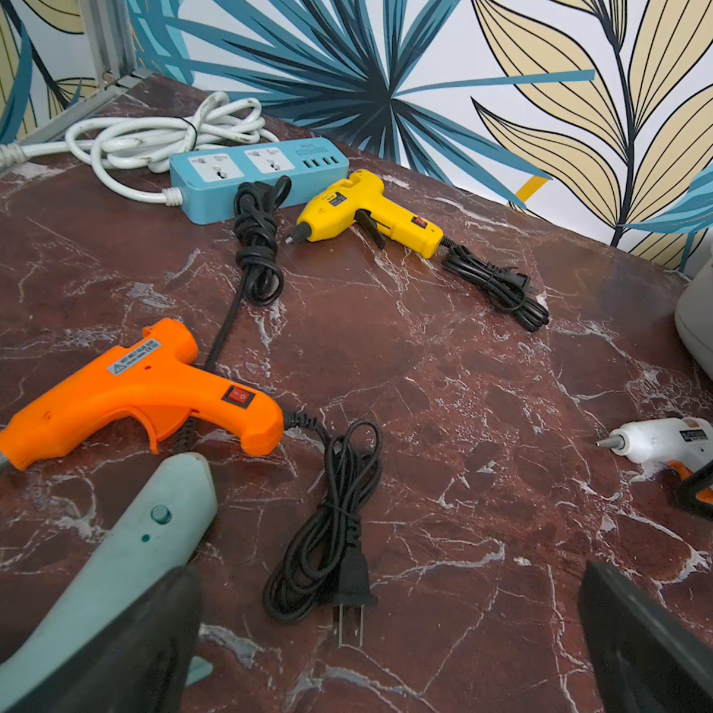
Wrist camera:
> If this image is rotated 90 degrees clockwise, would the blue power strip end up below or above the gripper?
above
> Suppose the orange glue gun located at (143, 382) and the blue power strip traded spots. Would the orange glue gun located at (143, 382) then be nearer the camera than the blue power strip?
no
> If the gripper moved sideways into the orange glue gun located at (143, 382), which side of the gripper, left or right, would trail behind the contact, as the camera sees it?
right
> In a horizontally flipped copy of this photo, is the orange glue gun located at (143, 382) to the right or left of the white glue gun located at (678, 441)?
right
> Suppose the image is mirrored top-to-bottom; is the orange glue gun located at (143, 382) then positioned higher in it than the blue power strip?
yes
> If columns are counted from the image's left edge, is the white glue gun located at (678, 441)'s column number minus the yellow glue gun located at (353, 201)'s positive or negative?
positive
